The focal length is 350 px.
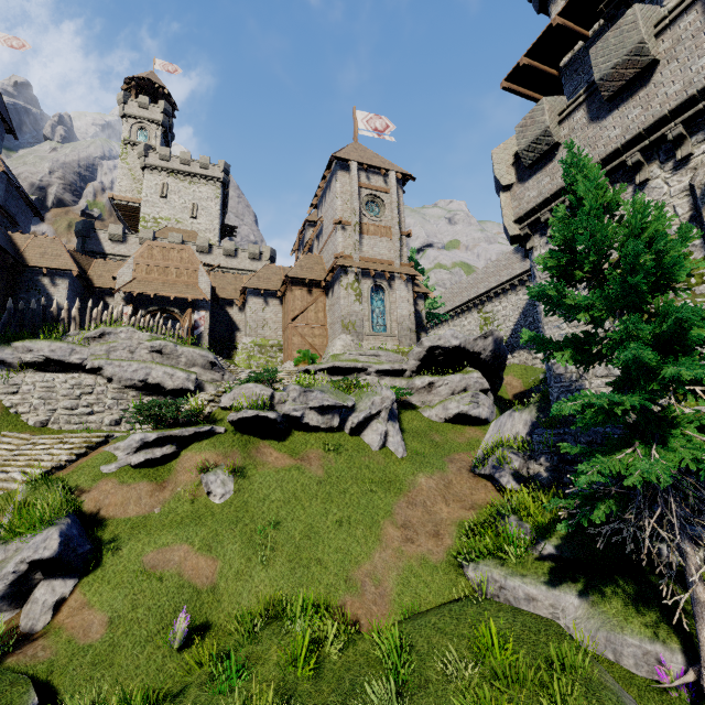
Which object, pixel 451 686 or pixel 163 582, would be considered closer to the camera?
pixel 451 686

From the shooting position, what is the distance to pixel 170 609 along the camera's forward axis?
8234 mm

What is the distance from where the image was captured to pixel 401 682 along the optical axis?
21.7 ft

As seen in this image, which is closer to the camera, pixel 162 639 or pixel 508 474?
pixel 162 639

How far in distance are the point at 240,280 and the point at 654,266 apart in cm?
3172

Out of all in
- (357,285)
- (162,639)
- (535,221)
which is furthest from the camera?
(357,285)

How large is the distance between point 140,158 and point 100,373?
44.2 metres

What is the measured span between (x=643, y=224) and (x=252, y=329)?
25.6m

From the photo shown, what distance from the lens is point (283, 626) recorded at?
324 inches

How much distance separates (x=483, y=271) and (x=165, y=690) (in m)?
35.6

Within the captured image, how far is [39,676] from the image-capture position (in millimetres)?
6602

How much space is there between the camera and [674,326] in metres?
5.53

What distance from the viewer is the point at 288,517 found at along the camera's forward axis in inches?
438

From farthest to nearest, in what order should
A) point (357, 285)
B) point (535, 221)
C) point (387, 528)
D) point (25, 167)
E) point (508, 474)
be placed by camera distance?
point (25, 167) → point (357, 285) → point (535, 221) → point (508, 474) → point (387, 528)

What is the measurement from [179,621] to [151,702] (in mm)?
1393

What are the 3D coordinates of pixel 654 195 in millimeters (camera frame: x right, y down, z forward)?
(8511, -4418, 9922)

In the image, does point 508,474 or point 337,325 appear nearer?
point 508,474

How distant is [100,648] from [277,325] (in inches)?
932

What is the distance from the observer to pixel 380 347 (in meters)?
23.7

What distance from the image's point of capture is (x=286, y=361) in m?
25.7

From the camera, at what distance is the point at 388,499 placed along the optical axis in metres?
12.6

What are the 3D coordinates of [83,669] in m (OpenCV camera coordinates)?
(-5.24, 6.16, 6.86)

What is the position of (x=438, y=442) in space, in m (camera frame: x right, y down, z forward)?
(4.24, 4.41, 17.30)
